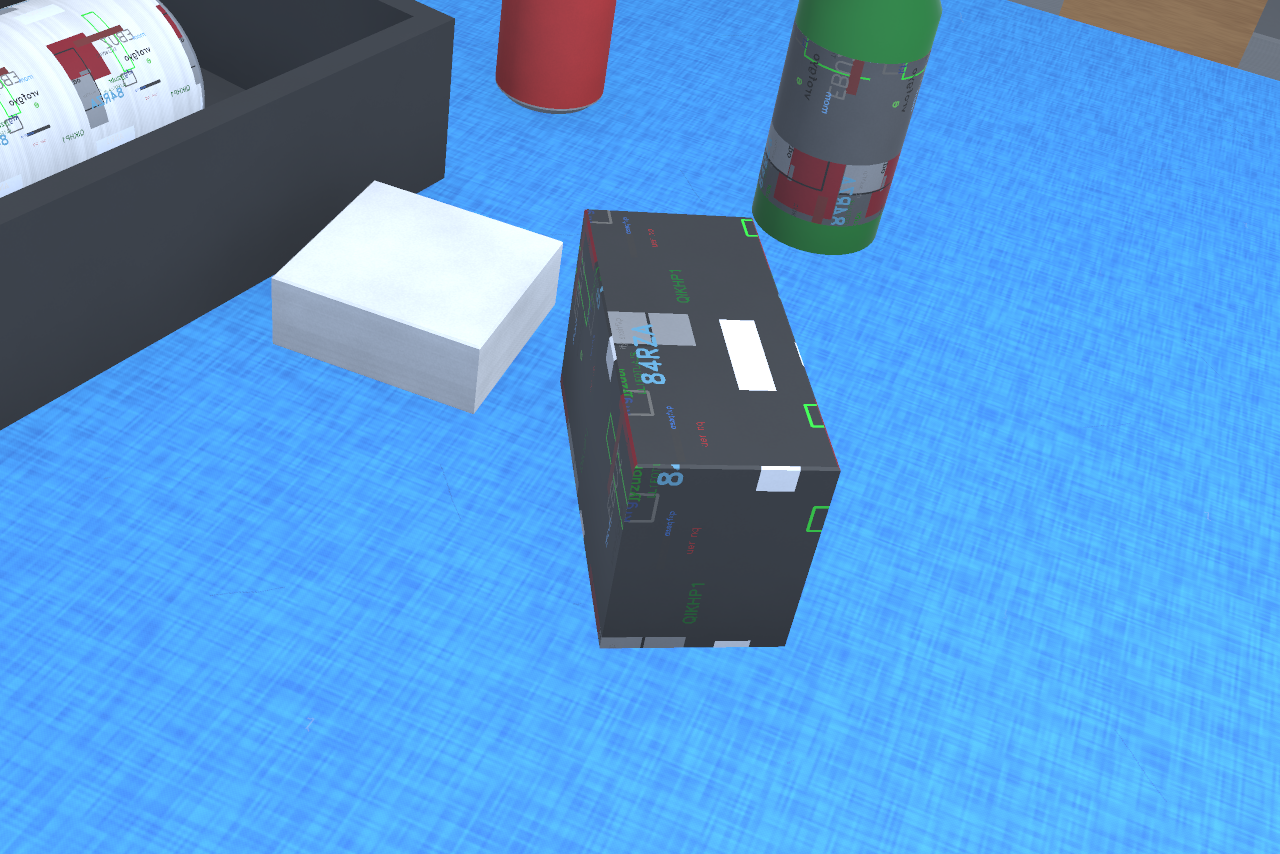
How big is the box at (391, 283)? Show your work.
True size ≈ 9.0 cm
Opposite edges: (299, 251), (532, 333)
Size in the image = √((532 − 299)² + (333 − 251)²) = 247 px
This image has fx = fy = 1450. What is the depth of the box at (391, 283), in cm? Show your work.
Distance from the camera = focal length × true size / size in the image = 1450 × 9.0 / 247 = 52.8 cm
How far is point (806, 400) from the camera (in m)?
0.43
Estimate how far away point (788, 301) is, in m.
0.60
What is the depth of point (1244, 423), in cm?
58.3
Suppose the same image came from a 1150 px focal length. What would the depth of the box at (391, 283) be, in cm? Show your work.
Distance from the camera = focal length × true size / size in the image = 1150 × 9.0 / 247 = 41.9 cm
